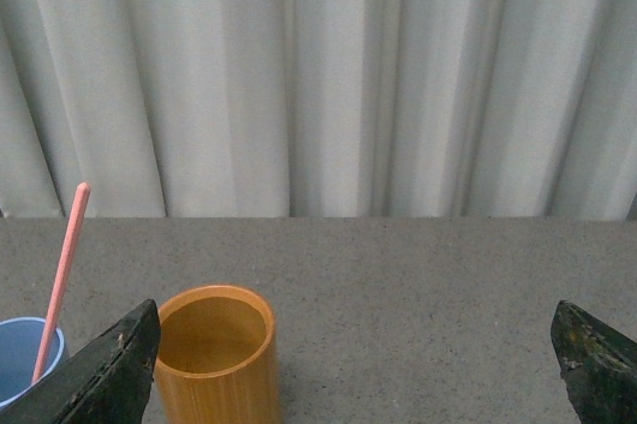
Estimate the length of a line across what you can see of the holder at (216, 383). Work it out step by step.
Real size: about 7.5 cm
Opposite edges: (158, 390), (277, 383)
Size in pixels = sqrt((277 - 158)^2 + (390 - 383)^2) = 119 px
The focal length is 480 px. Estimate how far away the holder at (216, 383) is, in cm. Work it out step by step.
Distance from the camera = focal length * real size / size in pixels = 480 * 7.5 / 119 = 30.3 cm
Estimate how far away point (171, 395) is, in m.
0.29
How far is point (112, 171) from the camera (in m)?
0.61
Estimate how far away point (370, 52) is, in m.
0.55
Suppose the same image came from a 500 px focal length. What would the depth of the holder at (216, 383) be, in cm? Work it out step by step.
Distance from the camera = focal length * real size / size in pixels = 500 * 7.5 / 119 = 31.5 cm
